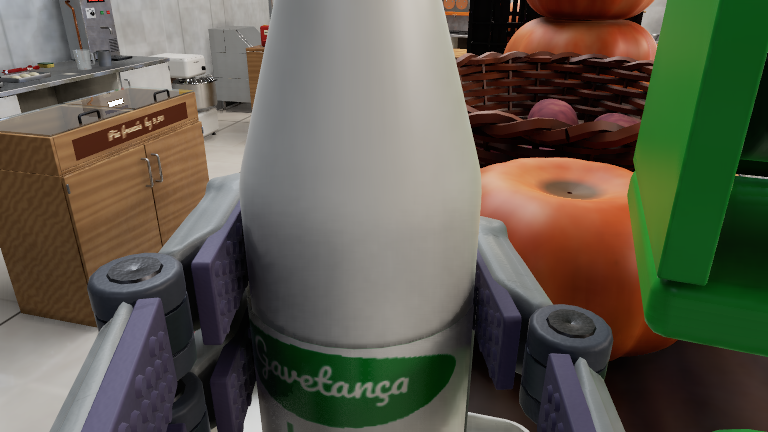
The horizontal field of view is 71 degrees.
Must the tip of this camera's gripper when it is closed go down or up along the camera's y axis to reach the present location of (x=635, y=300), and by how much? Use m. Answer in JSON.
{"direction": "down", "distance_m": 0.027}

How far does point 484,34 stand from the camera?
3.960 feet

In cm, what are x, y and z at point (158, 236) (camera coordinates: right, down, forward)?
(-117.8, 10.7, 278.7)

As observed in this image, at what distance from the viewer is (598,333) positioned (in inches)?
3.77

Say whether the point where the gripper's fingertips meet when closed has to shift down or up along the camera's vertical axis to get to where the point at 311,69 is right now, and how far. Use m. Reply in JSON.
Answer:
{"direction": "up", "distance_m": 0.041}

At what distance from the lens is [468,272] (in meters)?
0.111

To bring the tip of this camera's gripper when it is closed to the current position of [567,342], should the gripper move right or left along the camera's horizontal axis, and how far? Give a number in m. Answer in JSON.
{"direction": "right", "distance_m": 0.037}

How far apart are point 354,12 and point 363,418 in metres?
0.077

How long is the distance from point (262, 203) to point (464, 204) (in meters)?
0.038

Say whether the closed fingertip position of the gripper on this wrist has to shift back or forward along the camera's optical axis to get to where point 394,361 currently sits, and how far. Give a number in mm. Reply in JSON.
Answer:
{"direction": "back", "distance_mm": 28}

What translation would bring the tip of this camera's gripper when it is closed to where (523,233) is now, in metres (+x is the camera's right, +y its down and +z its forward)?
(0.081, -0.007, 0.156)

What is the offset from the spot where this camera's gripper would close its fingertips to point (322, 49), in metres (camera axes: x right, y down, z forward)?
(-0.005, -0.044, -0.043)

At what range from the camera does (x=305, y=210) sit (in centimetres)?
9.3

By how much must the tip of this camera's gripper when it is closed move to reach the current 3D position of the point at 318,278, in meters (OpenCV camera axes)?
(-0.007, -0.005, -0.034)

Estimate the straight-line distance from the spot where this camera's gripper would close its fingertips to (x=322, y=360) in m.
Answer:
0.031

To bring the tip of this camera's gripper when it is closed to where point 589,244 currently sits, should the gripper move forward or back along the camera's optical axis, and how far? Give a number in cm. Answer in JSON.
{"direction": "forward", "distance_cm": 14.6}

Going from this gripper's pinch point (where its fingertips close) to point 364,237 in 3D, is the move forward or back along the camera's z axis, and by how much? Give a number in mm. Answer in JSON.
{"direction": "back", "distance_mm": 38}

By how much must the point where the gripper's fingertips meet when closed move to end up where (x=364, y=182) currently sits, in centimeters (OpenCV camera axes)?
(0.2, -2.2, -4.0)

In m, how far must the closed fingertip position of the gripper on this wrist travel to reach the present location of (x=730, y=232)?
0.123
